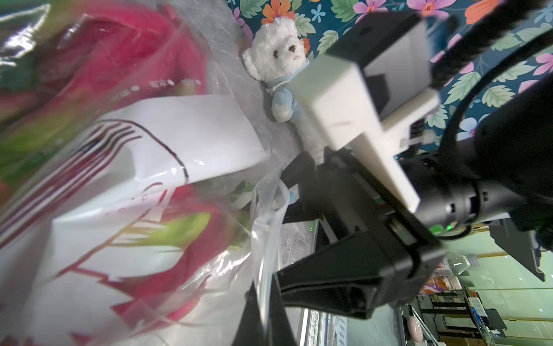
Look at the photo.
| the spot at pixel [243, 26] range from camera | 54.6 centimeters |
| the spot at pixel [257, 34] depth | 41.9 centimeters |
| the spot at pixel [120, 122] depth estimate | 8.9 centimeters |
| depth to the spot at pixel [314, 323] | 30.2 centimeters |
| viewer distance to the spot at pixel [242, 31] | 47.9 centimeters |
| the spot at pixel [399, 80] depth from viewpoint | 7.0 centimeters |
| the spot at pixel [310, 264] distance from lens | 9.3 centimeters |
